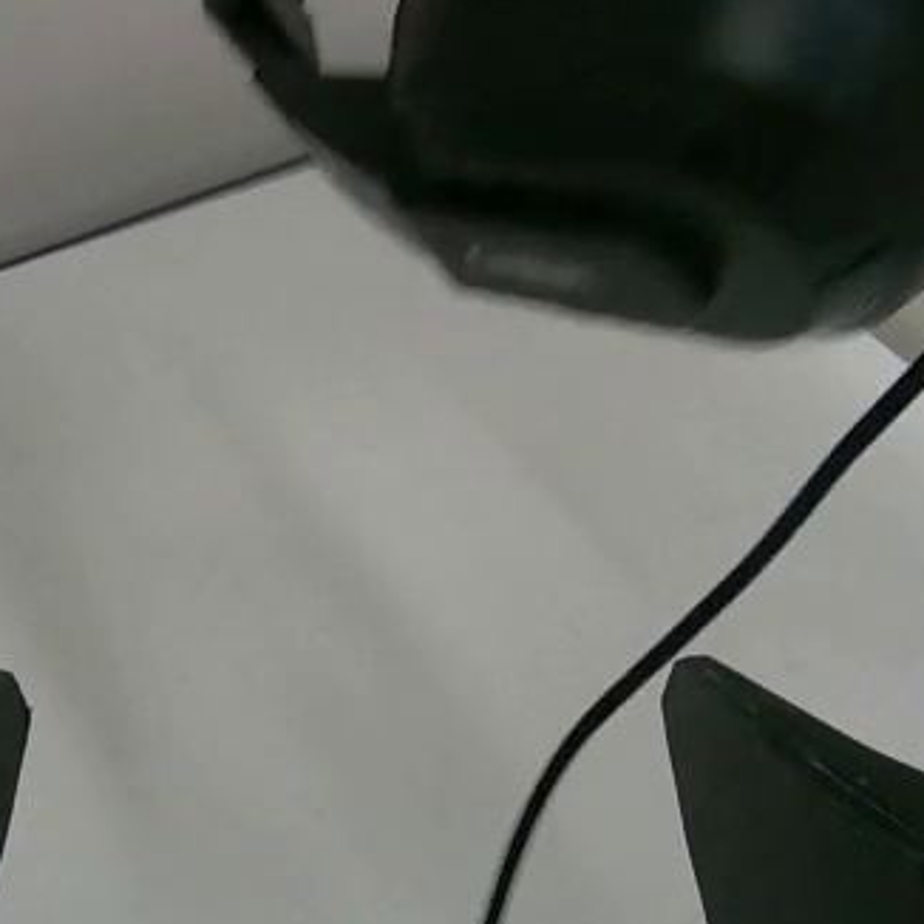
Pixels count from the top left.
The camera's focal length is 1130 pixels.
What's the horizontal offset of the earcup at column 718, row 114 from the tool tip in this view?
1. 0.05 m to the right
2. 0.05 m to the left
1
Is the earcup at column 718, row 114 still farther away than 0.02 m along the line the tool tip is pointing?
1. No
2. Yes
2
